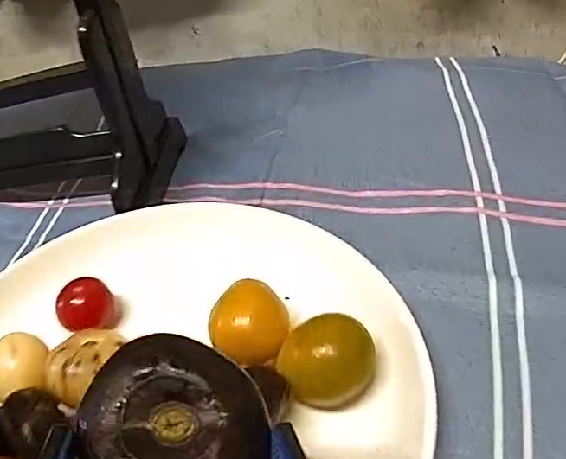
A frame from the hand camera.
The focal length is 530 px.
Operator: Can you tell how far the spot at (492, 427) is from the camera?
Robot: Approximately 200 millimetres.
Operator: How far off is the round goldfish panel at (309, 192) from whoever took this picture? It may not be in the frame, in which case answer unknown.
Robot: unknown
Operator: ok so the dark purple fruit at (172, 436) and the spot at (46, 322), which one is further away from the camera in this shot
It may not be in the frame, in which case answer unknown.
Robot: The spot at (46, 322) is farther.
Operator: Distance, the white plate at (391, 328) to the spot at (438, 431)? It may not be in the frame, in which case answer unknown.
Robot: It's about 49 millimetres.
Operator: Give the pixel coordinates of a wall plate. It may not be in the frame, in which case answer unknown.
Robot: unknown
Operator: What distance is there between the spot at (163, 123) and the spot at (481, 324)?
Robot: About 270 millimetres, straight-line.
